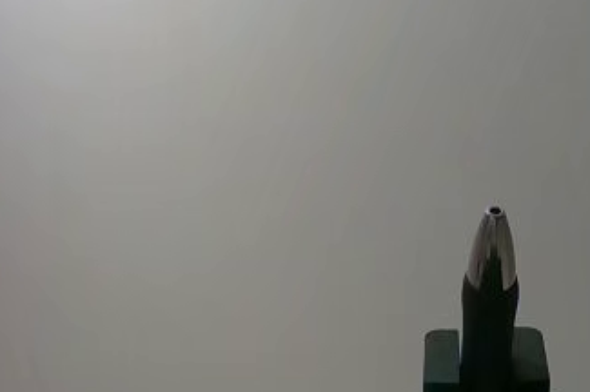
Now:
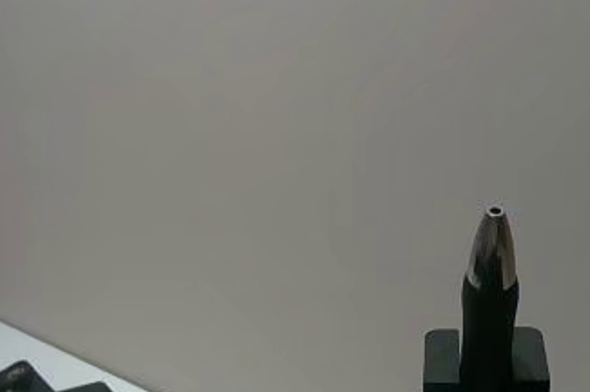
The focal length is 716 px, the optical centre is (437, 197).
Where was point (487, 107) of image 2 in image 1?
hidden
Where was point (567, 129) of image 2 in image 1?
hidden
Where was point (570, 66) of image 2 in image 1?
hidden
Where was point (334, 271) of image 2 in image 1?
out of view
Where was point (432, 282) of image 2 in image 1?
out of view
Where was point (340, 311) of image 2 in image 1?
out of view
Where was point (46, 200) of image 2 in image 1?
out of view
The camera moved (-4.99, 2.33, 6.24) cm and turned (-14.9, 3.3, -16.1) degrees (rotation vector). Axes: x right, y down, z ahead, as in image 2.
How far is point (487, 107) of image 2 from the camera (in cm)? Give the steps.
Same point in image 1: hidden, so can't triangulate
Depth by eye ≈ 38.6 cm
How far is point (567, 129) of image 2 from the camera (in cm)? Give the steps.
Same point in image 1: hidden, so can't triangulate
Depth by eye ≈ 36.3 cm
